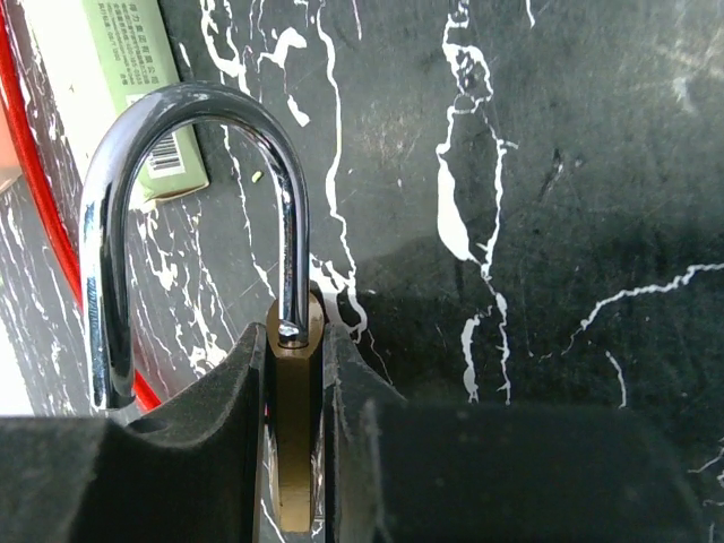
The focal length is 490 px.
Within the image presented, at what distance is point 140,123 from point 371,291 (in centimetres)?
9.1

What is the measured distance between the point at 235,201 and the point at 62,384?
0.439 meters

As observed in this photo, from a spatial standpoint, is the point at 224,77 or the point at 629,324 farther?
the point at 224,77

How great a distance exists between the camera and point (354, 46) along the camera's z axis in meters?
0.139

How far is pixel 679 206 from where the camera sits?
10.0 centimetres

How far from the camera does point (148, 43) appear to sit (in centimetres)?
18.8

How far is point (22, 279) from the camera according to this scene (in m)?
0.496

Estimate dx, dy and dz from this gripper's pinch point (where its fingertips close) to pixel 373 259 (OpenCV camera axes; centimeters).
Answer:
(2.3, -2.3, 0.8)

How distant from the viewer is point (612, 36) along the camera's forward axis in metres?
0.099

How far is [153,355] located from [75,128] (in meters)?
0.156

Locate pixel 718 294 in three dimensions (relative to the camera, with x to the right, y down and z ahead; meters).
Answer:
(0.069, 0.005, 0.100)

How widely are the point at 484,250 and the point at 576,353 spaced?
0.033 metres

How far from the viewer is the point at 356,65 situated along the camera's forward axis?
140mm

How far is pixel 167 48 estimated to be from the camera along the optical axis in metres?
0.193

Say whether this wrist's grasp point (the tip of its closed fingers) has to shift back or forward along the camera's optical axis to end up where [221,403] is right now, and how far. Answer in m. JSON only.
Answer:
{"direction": "back", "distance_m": 0.066}

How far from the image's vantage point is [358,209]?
155 millimetres

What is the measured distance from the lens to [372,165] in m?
0.147

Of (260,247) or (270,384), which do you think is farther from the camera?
(260,247)

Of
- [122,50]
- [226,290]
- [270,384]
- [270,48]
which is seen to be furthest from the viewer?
[226,290]

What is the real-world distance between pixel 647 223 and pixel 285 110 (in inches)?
4.41

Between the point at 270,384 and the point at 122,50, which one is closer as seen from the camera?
the point at 270,384

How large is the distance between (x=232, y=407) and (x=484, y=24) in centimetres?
9.9

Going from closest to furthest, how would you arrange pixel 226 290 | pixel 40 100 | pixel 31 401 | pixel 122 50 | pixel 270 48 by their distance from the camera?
pixel 270 48, pixel 122 50, pixel 226 290, pixel 40 100, pixel 31 401

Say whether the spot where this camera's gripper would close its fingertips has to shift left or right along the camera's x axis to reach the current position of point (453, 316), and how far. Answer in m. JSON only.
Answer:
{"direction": "right", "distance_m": 0.045}

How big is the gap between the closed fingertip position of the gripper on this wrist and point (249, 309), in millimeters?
71

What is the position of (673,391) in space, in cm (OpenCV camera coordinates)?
(6.7, 2.6, 11.0)

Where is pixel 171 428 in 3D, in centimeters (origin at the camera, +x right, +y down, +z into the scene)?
(-2.9, 2.3, 7.1)
